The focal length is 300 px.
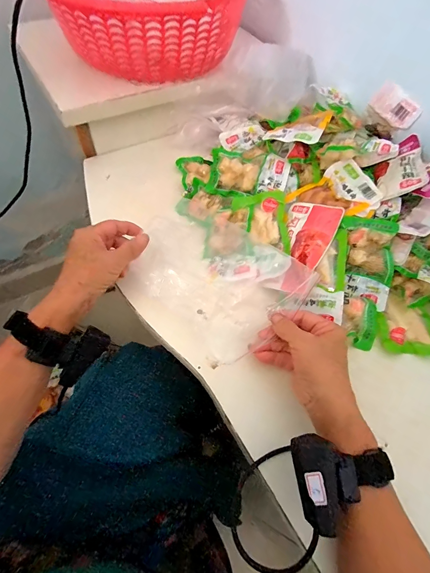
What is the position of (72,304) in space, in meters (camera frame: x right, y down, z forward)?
(-0.154, 0.020, 0.327)

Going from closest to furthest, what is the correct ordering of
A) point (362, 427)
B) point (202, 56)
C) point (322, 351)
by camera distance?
point (362, 427) < point (322, 351) < point (202, 56)

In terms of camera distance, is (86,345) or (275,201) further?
(275,201)

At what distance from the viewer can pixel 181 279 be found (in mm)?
413

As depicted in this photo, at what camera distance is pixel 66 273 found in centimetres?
32.4

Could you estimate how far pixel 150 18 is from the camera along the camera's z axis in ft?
1.30

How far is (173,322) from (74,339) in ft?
0.39

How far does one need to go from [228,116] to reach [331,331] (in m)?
0.42

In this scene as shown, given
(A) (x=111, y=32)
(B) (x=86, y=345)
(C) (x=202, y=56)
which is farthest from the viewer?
(C) (x=202, y=56)

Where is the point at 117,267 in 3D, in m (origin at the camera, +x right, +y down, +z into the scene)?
(-0.116, -0.023, 0.360)

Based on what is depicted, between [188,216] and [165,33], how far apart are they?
248 millimetres

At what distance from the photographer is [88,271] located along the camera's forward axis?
33.3 centimetres

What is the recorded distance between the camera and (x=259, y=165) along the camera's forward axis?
0.47 m

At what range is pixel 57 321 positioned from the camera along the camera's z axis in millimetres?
318

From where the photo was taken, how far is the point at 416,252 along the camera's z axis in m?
0.43

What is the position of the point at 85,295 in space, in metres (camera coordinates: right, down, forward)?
(-0.143, 0.010, 0.335)

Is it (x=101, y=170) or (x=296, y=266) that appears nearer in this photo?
(x=296, y=266)

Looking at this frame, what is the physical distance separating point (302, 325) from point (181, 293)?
161 mm

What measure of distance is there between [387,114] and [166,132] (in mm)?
364

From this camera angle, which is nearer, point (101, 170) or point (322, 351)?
point (322, 351)

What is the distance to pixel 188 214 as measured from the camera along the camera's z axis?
0.47 meters

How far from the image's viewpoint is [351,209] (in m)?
0.43

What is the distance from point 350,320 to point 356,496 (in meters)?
0.20
